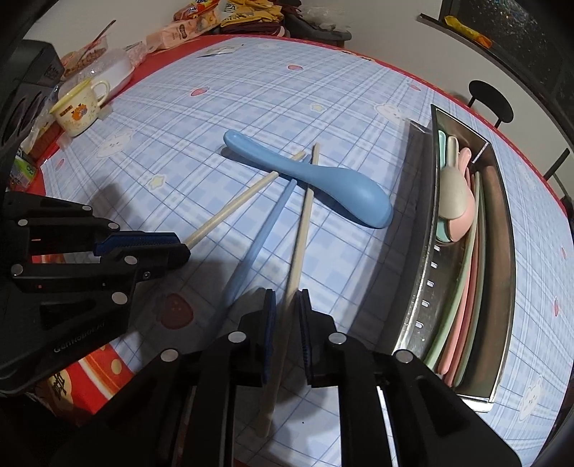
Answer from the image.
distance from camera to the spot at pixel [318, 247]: 0.147 m
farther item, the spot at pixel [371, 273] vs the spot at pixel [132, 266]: The spot at pixel [371, 273]
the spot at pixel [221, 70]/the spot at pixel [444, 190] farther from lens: The spot at pixel [221, 70]
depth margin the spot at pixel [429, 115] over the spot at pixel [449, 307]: 0.121 m
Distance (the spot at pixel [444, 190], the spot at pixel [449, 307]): 0.091 m
